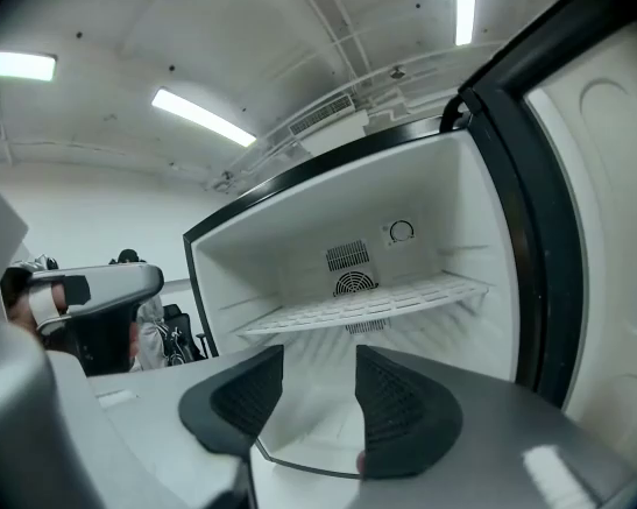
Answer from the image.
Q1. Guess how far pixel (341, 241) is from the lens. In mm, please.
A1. approximately 370 mm

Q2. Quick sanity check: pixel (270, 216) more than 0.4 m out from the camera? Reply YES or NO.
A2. NO

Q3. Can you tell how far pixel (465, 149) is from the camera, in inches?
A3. approximately 4.8 in

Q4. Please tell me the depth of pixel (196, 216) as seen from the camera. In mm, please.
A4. approximately 2517 mm

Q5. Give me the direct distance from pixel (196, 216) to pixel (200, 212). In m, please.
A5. approximately 0.118 m

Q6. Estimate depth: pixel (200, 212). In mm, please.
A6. approximately 2605 mm

